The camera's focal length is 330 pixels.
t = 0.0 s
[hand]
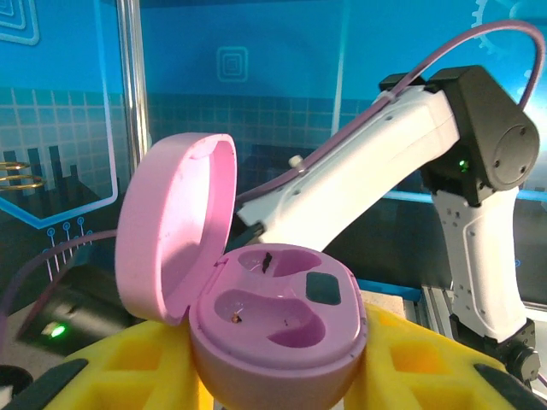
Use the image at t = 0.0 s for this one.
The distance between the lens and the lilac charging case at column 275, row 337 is 6.6 cm.
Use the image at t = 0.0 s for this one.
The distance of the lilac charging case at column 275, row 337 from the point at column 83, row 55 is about 82.2 cm.
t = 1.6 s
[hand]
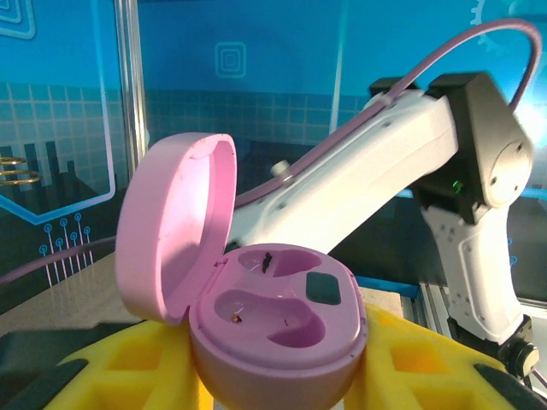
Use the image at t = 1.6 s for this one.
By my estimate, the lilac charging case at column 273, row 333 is 6.6 cm from the camera.
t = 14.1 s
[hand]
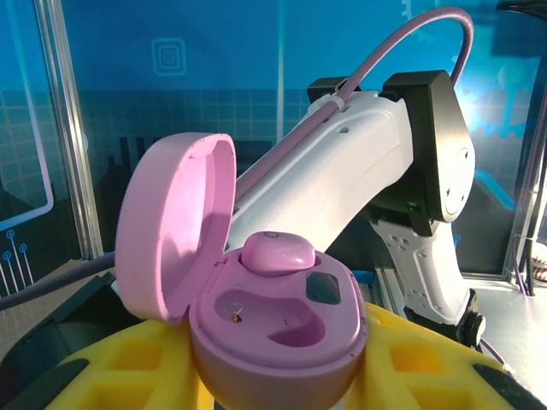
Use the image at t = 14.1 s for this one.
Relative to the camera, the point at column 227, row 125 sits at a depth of 74.6 cm.
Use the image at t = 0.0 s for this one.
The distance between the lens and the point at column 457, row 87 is 24.1 cm.
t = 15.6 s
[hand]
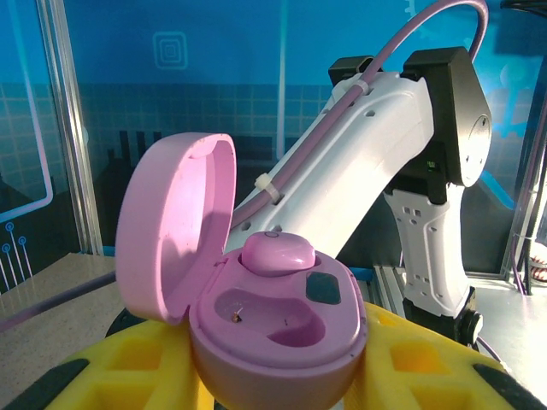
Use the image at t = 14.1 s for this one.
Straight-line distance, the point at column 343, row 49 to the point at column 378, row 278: 49.5 cm.
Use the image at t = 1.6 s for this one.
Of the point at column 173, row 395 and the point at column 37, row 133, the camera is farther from the point at column 37, row 133.
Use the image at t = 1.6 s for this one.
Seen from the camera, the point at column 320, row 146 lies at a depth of 24.1 cm.
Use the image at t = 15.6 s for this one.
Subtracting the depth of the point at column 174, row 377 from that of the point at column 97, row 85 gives 69.7 cm.
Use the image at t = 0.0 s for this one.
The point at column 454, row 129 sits 26.3 cm from the camera.
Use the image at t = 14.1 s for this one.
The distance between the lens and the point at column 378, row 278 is 75.1 cm.
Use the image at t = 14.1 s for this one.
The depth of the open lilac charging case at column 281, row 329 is 7.5 cm.
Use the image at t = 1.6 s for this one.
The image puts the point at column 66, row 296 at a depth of 65.6 cm.
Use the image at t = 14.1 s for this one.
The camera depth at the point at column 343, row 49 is 66.5 cm.
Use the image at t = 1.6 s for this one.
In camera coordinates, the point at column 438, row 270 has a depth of 75.0 cm.
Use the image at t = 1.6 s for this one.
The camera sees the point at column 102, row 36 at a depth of 73.8 cm.
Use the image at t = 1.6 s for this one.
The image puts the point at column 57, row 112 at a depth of 65.8 cm.
